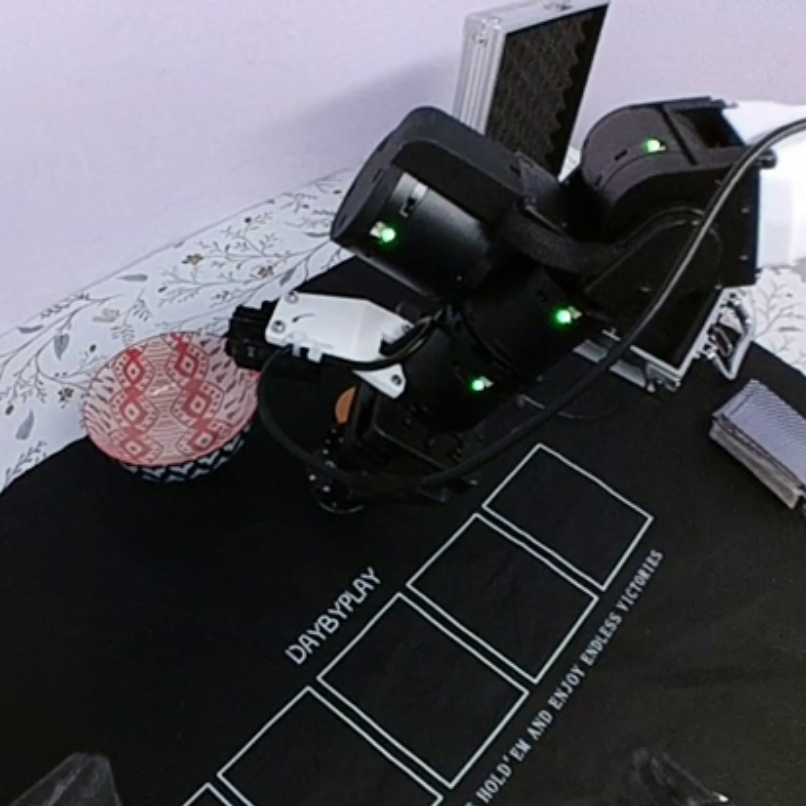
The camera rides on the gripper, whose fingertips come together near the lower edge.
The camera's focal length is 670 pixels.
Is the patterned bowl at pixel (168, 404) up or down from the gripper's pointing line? down
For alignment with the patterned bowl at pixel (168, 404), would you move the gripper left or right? left
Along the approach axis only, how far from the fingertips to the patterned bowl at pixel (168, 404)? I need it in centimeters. 36.7 cm
